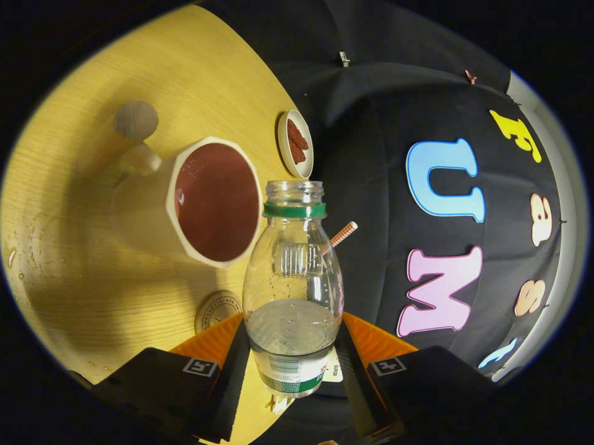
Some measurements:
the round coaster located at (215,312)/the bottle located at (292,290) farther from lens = The round coaster
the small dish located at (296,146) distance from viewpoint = 0.50 metres
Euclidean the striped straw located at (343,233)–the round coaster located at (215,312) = 0.23 metres
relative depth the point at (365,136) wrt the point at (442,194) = 0.11 metres
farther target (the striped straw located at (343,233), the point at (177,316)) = The striped straw located at (343,233)
